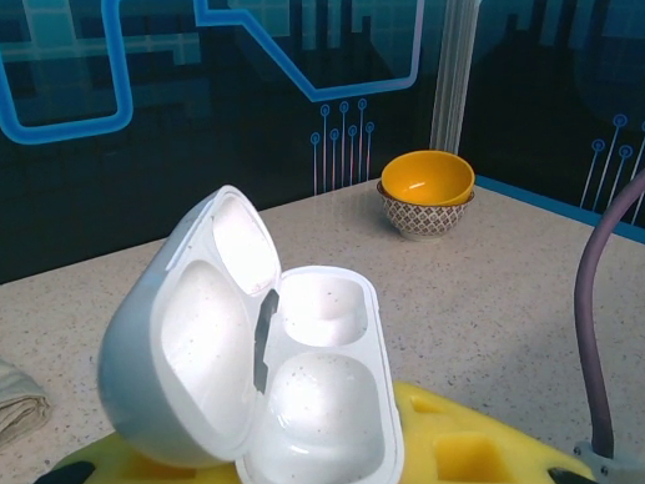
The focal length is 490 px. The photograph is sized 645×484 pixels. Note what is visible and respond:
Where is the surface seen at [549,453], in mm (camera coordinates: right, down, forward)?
(30, 28, 64)

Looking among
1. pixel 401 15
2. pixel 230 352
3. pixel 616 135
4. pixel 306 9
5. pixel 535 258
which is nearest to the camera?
pixel 230 352

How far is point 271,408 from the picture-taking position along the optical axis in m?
0.068

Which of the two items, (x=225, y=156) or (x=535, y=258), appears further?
(x=225, y=156)

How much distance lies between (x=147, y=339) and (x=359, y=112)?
29.02 inches

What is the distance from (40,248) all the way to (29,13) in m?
0.241

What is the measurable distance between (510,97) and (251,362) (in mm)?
812

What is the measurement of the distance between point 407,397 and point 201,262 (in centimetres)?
3.9

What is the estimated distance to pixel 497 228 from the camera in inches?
25.59

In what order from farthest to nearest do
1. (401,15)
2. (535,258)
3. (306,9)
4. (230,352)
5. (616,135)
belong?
1. (401,15)
2. (616,135)
3. (306,9)
4. (535,258)
5. (230,352)

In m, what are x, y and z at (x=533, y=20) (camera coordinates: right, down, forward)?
(0.311, -0.326, 0.712)

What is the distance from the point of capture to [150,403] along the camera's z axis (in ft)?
0.161

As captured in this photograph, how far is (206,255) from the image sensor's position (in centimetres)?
7.1

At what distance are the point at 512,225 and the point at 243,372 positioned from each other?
0.651 m

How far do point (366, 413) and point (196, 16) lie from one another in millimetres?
572

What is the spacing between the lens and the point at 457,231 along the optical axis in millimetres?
640

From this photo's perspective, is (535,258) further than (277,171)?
No

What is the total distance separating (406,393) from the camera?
8.0cm

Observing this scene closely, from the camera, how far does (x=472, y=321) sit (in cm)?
46.9

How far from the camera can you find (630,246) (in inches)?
24.08

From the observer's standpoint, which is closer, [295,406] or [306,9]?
[295,406]

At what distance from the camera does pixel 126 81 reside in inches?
20.50

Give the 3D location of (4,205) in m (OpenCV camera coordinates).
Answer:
(-0.328, -0.038, 0.488)
